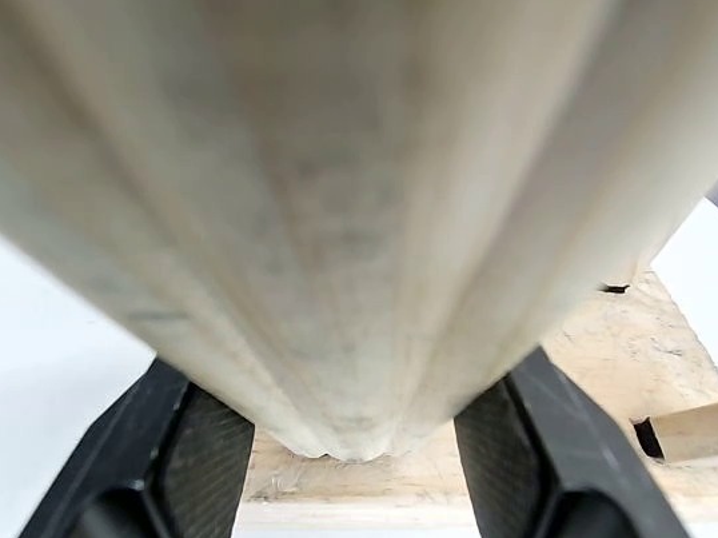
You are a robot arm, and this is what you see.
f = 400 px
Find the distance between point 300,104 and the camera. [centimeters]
3.5 cm.
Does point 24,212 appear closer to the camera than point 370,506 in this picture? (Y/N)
Y.
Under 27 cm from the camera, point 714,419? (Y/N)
Y.
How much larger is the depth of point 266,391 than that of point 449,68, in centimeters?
3.2 cm.
